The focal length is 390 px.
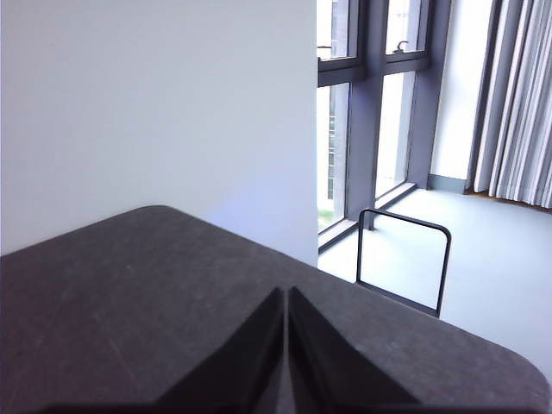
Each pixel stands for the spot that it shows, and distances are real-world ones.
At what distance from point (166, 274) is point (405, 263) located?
1.732m

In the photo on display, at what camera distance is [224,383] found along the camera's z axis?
0.071m

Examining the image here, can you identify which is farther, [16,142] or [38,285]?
[16,142]

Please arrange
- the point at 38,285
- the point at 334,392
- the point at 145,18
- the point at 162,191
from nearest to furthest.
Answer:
the point at 334,392 → the point at 38,285 → the point at 145,18 → the point at 162,191

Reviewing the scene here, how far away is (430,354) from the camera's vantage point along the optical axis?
45.6cm

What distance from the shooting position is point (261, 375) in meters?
0.074

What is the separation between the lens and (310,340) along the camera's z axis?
87 mm

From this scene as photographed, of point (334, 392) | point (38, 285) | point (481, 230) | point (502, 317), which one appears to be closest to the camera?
point (334, 392)

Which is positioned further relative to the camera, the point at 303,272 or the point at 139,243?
the point at 139,243

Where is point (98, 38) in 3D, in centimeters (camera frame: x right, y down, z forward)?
(-34.0, -30.9, 72.2)

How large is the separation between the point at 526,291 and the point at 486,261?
29.0 cm

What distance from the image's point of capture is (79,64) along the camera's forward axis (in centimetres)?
71.2

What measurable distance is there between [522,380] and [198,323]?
0.383 meters

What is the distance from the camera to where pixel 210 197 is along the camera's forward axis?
1.036m

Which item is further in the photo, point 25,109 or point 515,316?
point 515,316

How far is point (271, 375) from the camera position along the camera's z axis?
8.6cm

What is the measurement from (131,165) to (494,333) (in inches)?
62.84

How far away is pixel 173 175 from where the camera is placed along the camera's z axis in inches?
36.60

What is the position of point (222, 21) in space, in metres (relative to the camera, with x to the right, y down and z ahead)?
(-0.140, -0.427, 0.909)

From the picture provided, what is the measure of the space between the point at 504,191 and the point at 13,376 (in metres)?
3.117

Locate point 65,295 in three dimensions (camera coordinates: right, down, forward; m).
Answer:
(-0.325, 0.134, 0.587)

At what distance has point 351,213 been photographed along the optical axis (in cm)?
262.2

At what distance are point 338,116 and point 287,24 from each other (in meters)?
1.328
